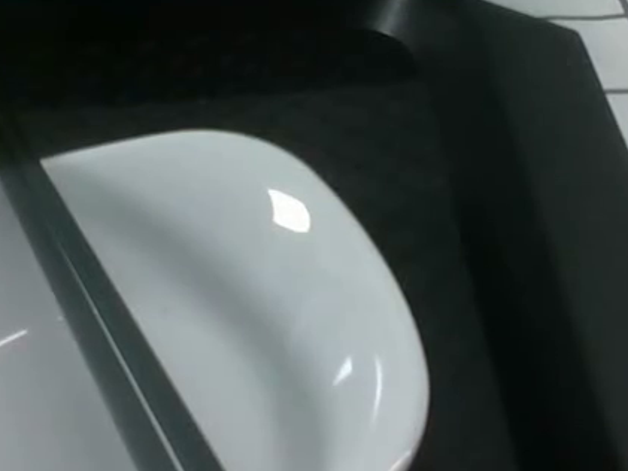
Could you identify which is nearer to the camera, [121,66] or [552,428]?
[552,428]

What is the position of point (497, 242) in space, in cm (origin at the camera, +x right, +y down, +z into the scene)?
(4.1, 0.2, 30.4)

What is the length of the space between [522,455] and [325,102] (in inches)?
4.80

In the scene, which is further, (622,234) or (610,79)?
(610,79)

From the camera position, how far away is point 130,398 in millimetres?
270

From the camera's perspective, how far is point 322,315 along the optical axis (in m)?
0.279

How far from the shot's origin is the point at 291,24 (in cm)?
37.7

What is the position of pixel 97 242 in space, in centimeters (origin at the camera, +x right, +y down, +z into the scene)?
(-4.9, 0.1, 30.5)

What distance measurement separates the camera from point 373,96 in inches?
14.14

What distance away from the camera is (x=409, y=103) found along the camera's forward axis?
356mm

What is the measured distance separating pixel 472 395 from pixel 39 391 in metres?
0.090

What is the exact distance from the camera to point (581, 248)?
0.910ft

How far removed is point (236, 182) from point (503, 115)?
65mm

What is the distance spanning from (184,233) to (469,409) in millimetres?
74

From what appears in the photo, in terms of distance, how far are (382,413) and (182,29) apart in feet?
0.532

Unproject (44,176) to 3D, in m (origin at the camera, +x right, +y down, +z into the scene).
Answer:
(-0.063, -0.014, 0.316)

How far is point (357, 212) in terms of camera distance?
33.3 centimetres

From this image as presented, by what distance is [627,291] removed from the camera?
0.875ft

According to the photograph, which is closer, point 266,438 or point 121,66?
point 266,438

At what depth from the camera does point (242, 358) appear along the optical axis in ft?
0.919
